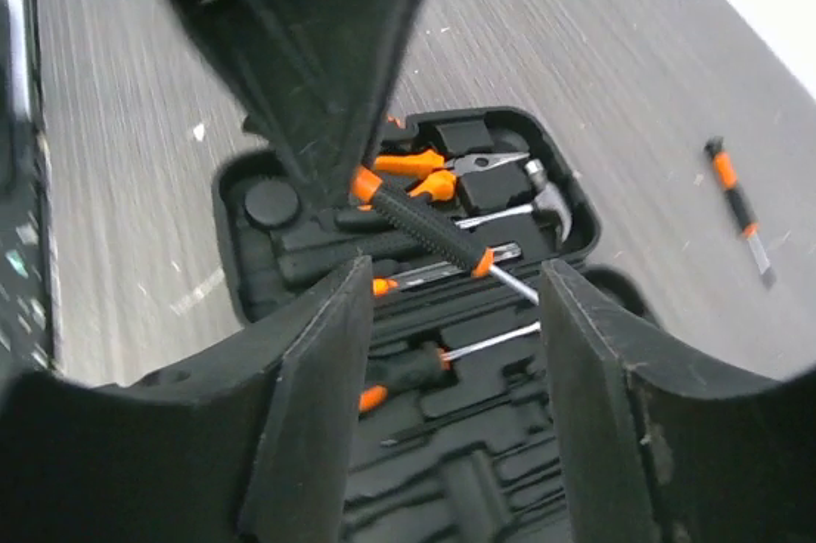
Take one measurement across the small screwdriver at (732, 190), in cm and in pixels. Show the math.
True span ~ 14.1 cm
Opposite edges: (711, 138), (772, 283)
Span in pixels = sqrt((772 - 711)**2 + (283 - 138)**2) = 157 px
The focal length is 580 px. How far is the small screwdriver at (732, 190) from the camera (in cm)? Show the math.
Depth = focal length * true span / span in pixels = 580 * 14.1 / 157 = 52.1 cm
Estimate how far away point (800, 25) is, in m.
0.64
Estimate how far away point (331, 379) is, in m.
0.10
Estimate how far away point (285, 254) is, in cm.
37.2
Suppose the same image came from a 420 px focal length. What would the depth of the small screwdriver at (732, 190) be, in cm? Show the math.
Depth = focal length * true span / span in pixels = 420 * 14.1 / 157 = 37.7 cm
